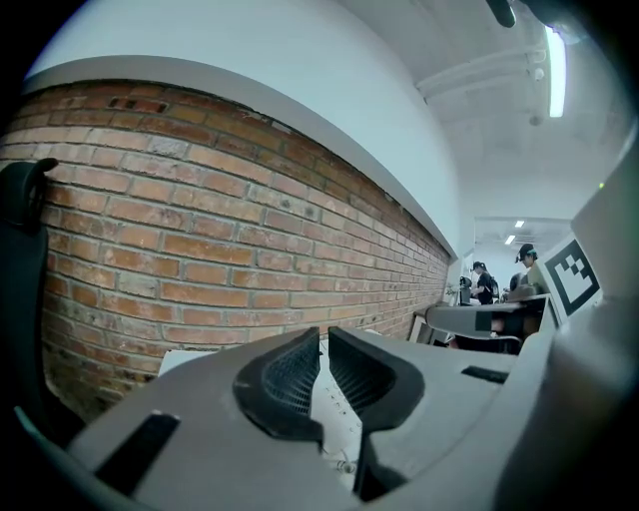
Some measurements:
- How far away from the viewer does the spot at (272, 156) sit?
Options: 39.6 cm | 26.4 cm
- 39.6 cm
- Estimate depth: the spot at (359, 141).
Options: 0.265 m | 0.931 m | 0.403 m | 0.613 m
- 0.403 m
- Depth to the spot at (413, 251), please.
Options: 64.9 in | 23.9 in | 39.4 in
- 39.4 in
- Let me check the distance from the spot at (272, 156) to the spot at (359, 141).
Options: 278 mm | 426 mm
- 278 mm
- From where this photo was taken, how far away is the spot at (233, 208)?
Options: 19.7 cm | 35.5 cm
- 35.5 cm
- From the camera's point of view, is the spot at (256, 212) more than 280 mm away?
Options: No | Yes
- Yes
